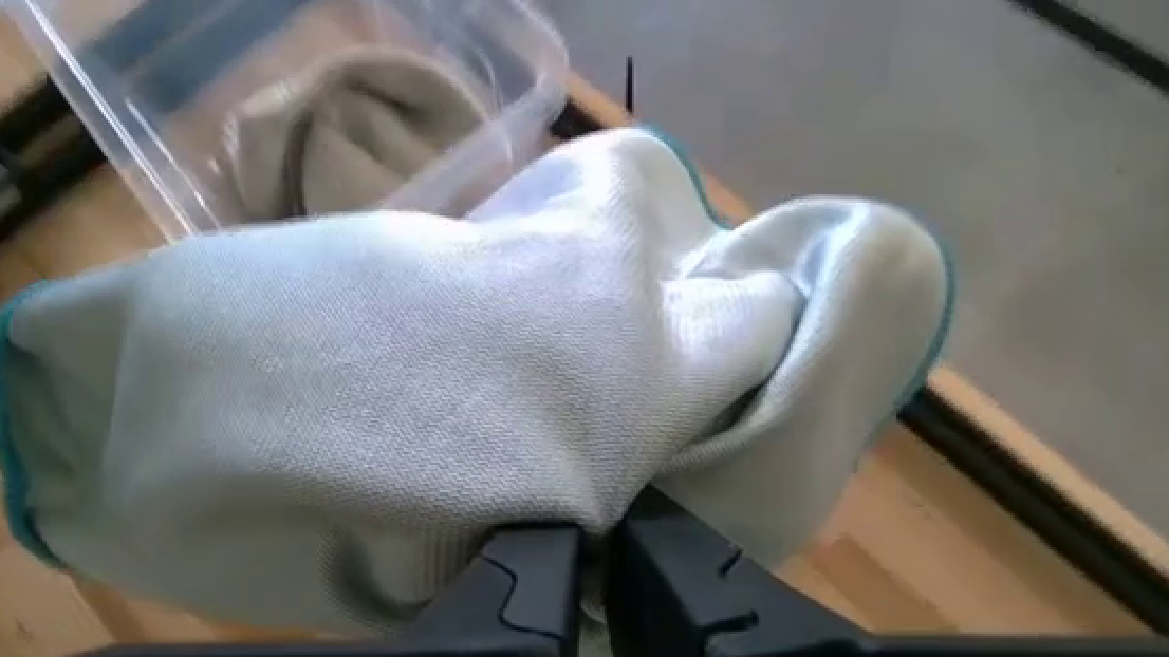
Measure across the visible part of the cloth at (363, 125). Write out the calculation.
Physical size ≈ 14.2 cm
Opposite edges: (234, 186), (458, 81)
Apparent size = √((458 - 234)² + (186 - 81)²) = 247 px
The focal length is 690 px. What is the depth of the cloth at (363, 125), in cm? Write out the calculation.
Distance from the camera = focal length · physical size / apparent size = 690 · 14.2 / 247 = 39.7 cm
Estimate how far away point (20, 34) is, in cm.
50.5
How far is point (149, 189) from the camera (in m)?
0.33
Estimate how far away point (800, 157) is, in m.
1.40
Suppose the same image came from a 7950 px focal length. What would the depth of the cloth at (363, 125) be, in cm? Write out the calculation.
Distance from the camera = focal length · physical size / apparent size = 7950 · 14.2 / 247 = 457.0 cm
